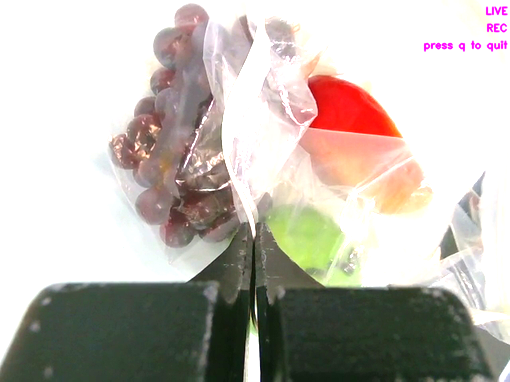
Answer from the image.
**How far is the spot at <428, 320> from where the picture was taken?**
The camera is 3.1 cm from the spot at <428, 320>.

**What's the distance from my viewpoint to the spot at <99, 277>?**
Approximately 18.7 cm.

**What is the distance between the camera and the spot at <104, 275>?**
That's 18.8 cm.

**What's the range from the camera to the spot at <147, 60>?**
I'd estimate 20.3 cm.

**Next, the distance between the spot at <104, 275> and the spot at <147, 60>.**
My estimate is 14.1 cm.

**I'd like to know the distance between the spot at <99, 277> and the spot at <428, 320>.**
They're about 19.7 cm apart.

